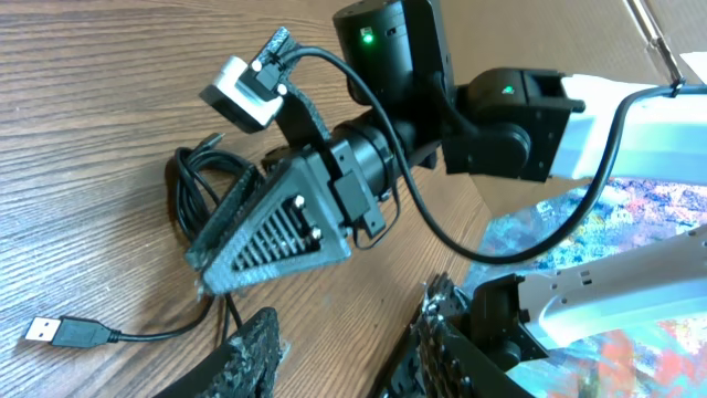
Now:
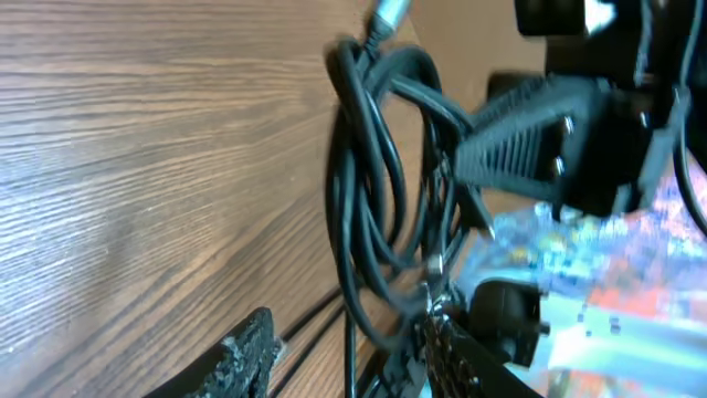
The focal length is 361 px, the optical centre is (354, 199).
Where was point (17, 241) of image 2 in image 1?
[23, 287]
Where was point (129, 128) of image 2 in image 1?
[122, 173]
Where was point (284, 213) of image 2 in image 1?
hidden
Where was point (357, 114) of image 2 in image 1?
moved
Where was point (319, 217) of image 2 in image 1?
hidden
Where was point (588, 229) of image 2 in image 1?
[593, 222]
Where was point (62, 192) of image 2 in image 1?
[63, 239]
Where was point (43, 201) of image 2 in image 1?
[46, 248]
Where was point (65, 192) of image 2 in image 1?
[66, 238]
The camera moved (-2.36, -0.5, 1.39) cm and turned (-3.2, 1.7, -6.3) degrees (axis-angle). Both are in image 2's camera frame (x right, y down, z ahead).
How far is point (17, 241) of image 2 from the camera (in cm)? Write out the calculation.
Match in image 1: (23, 287)
Lens distortion: small
With the camera's turn undone = (23, 287) rotated by (3.2, -1.7, 6.3) degrees = (-1, 230)
Disparity in x = -1 - 17 = -18 px
Pixels from centre = -1 - 354 = -355 px
Depth = (focal length × move right - pixels from centre × move ahead) / disparity = (361 × (-2.36) - (-355) × 1.39) / (-18) = (-851.96 - (-493.45)) / (-18) = -358.51 / (-18) = 19.9 cm
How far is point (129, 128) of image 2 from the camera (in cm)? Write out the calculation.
Match in image 1: (122, 173)
Lens distortion: small
With the camera's turn undone = (122, 173) rotated by (3.2, -1.7, 6.3) degrees = (110, 125)
Disparity in x = 110 - 129 = -19 px
Pixels from centre = 110 - 354 = -244 px
Depth = (focal length × move right - pixels from centre × move ahead) / disparity = (361 × (-2.36) - (-244) × 1.39) / (-19) = (-851.96 - (-339.16)) / (-19) = -512.8 / (-19) = 27.0 cm
